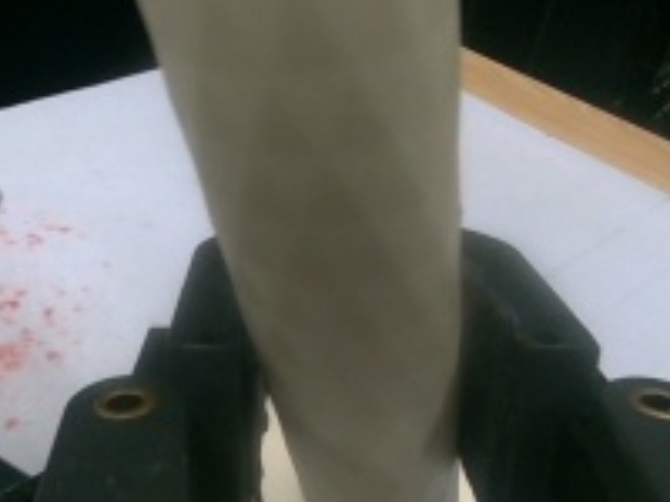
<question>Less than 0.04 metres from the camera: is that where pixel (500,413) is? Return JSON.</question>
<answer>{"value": false}</answer>
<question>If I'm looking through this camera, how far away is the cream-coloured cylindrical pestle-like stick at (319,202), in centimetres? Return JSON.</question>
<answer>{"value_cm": 6.4}</answer>
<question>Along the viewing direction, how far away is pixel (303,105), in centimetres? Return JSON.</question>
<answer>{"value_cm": 5.8}</answer>
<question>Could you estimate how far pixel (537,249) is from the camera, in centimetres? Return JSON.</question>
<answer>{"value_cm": 34.9}</answer>
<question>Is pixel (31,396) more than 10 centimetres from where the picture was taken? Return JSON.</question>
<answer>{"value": true}</answer>
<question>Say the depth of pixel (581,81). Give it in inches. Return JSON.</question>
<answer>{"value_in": 58.9}</answer>
